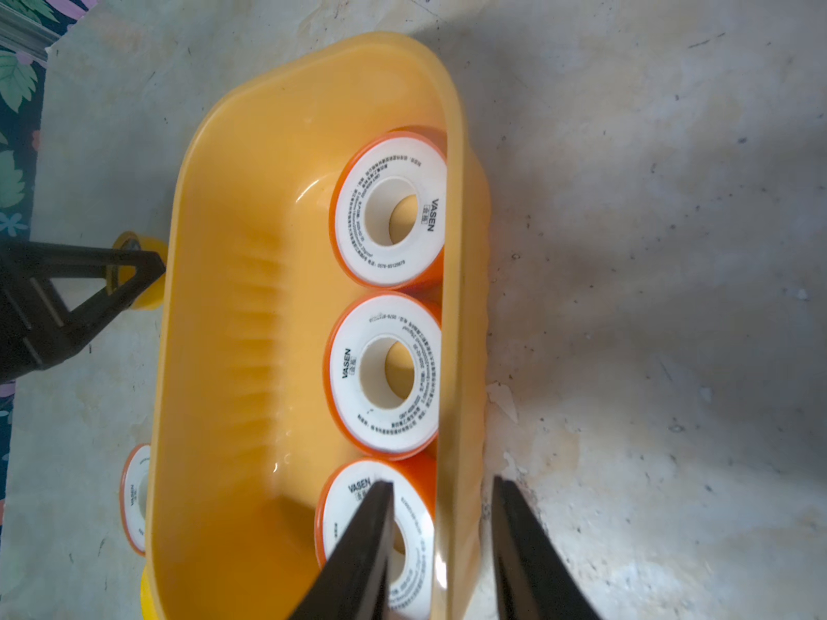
Input: Is the orange-rimmed sealing tape spool at (x=386, y=416) located at a straight-line distance greater than 30 mm from the gripper's fingertips? Write 1 for yes and 0 for no.
Output: 1
Input: Based on the image, should the gripper go right or left to steer clear of the yellow tub at (x=248, y=446)?
Output: right
